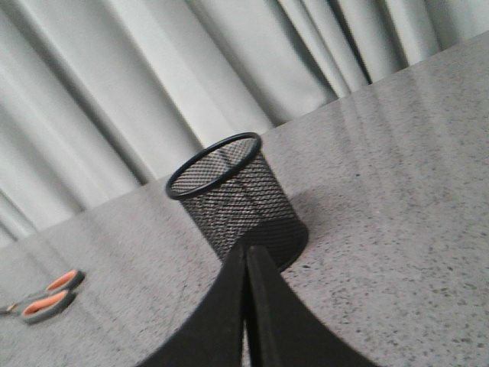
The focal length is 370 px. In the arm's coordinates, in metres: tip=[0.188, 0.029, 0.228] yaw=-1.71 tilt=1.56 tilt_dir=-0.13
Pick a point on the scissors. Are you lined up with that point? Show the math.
Scissors: at (47, 294)
Where the gripper would land if lowered vertically: below the picture
Gap right in the picture ≈ -0.328 m
Gap up in the picture ≈ 0.287 m
Picture right, in the arm's axes = (cos(yaw), sin(yaw)) = (cos(-1.71), sin(-1.71)) = (-0.139, -0.990)
Picture up, in the arm's axes = (-sin(yaw), cos(yaw)) = (0.990, -0.139)
Move = gap right · picture right + gap up · picture up = -0.328 · (-0.139, -0.990) + 0.287 · (0.990, -0.139) = (0.330, 0.285) m
Goal = tip + move = (0.188, 0.029) + (0.330, 0.285) = (0.518, 0.314) m
Distance to move = √(0.330² + 0.285²) = 0.436 m
Lined up (within 0.02 m)? 0.436 ≥ 0.02, so no
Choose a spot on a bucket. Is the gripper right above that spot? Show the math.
Bucket: at (235, 202)
Where the gripper would land if lowered vertically: below the picture
Gap right in the picture ≈ -0.029 m
Gap up in the picture ≈ 0.149 m
Picture right, in the arm's axes = (cos(yaw), sin(yaw)) = (cos(-1.71), sin(-1.71)) = (-0.139, -0.990)
Picture up, in the arm's axes = (-sin(yaw), cos(yaw)) = (0.990, -0.139)
Move = gap right · picture right + gap up · picture up = -0.029 · (-0.139, -0.990) + 0.149 · (0.990, -0.139) = (0.152, 0.008) m
Goal = tip + move = (0.188, 0.029) + (0.152, 0.008) = (0.340, 0.037) m
Distance to move = √(0.152² + 0.008²) = 0.152 m
Lined up (within 0.02 m)? 0.152 ≥ 0.02, so no
